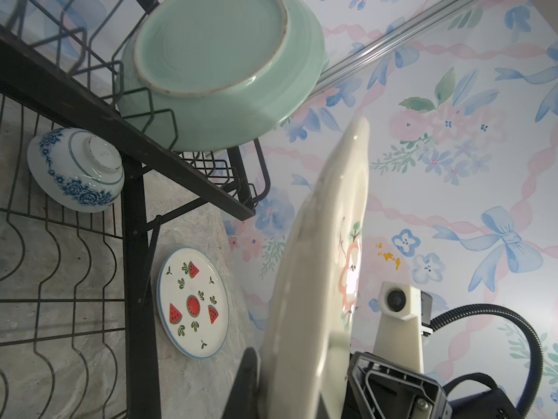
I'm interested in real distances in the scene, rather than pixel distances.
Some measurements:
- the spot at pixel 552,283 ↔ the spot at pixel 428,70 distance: 55.0 cm
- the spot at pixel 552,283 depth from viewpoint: 54.4 cm
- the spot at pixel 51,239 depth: 31.1 cm
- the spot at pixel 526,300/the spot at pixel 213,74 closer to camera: The spot at pixel 213,74
